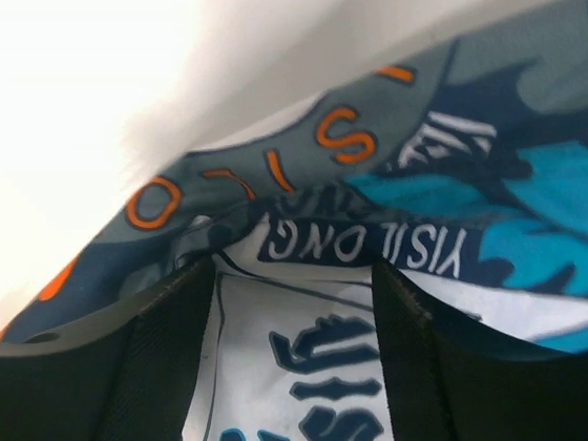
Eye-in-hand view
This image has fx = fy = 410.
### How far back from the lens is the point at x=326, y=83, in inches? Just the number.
5.9

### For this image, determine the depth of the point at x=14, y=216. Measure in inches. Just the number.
6.0

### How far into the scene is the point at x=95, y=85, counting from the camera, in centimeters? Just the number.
14.3

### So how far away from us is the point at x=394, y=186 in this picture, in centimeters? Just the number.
13.8

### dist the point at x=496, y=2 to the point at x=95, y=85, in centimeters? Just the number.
14.7

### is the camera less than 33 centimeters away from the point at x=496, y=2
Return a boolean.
True

